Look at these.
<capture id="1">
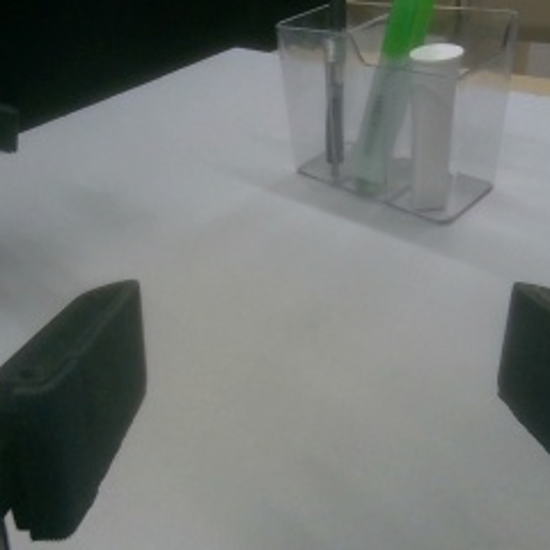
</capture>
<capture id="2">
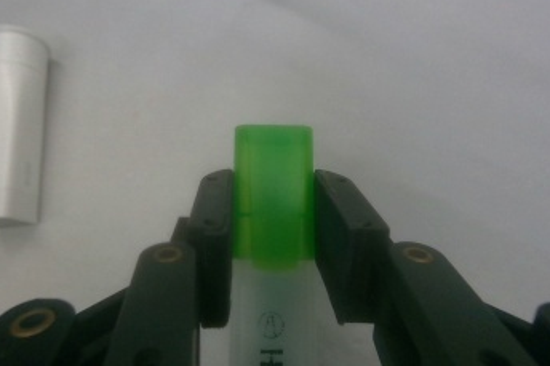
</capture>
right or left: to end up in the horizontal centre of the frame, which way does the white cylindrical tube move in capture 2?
Right.
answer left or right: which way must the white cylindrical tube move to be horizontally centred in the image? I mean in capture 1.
Left.
